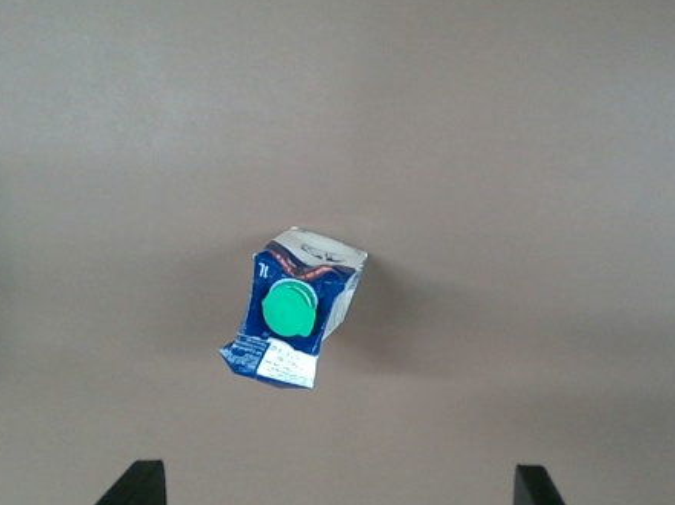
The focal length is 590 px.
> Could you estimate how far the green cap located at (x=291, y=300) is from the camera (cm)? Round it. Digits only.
36
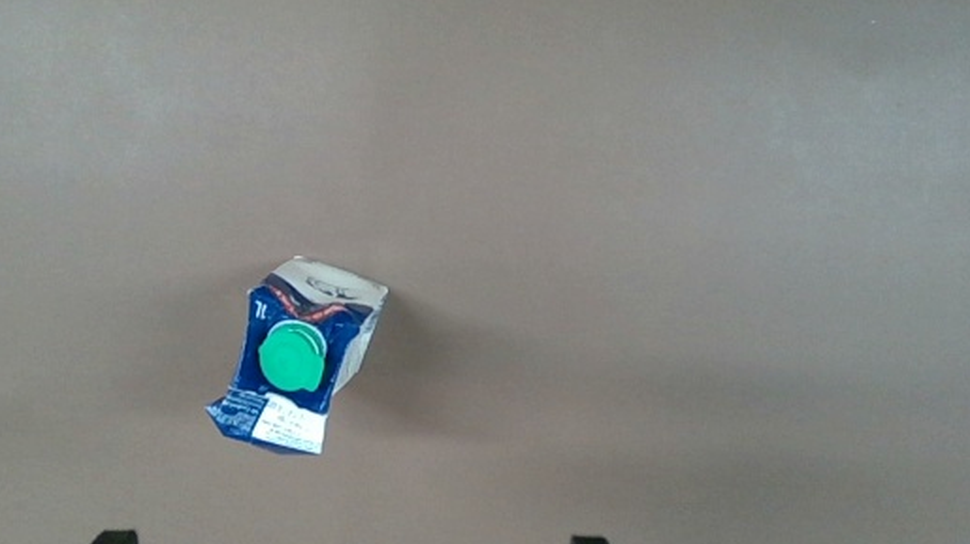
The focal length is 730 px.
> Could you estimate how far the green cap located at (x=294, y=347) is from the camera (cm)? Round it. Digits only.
36
